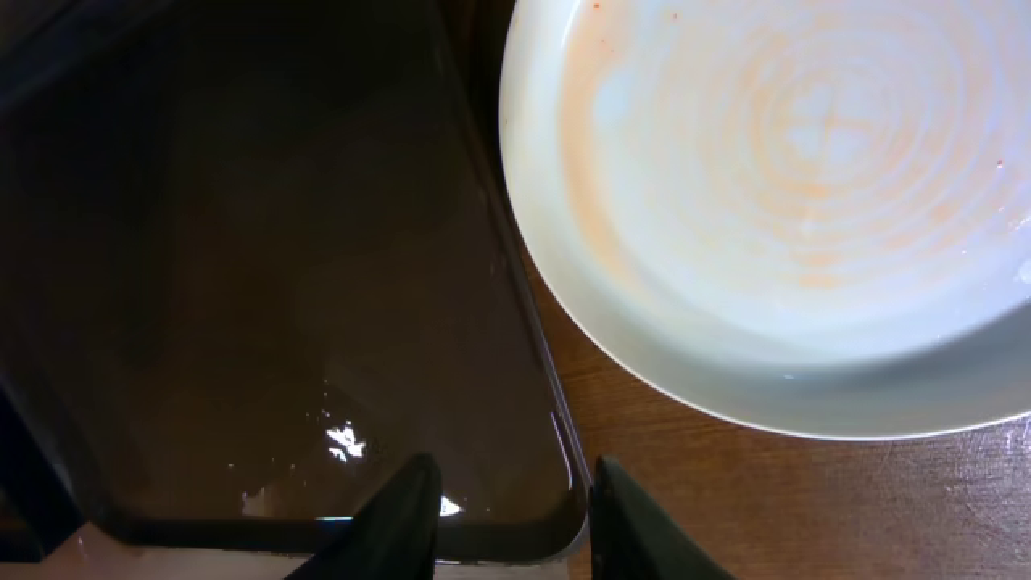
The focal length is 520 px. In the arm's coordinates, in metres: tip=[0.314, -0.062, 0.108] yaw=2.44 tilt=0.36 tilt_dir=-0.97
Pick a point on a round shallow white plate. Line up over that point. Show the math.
Round shallow white plate: pixel (774, 194)
Going straight down, the gripper lands at: (611, 297)
Gap right in the picture ~ 0.049 m
Gap up in the picture ~ 0.037 m
Picture right, in the arm's axes = (cos(yaw), sin(yaw)) = (cos(2.44), sin(2.44)) = (-0.764, 0.645)
Picture up, in the arm's axes = (-sin(yaw), cos(yaw)) = (-0.645, -0.764)
Move = gap right * picture right + gap up * picture up = 0.049 * (-0.764, 0.645) + 0.037 * (-0.645, -0.764) = (-0.061, 0.003) m
Target = tip + move = (0.314, -0.062) + (-0.061, 0.003) = (0.253, -0.059) m
Distance to move = sqrt((-0.061)**2 + 0.003**2) = 0.061 m
Already lined up (within 0.02 m)? 0.061 >= 0.02, so no
